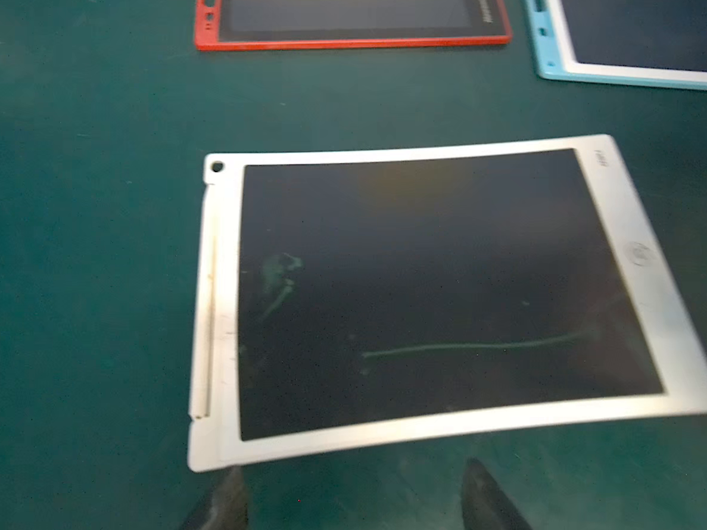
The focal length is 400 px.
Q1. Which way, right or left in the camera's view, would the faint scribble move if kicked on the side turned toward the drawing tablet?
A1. left

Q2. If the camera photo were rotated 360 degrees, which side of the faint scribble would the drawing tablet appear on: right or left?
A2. right

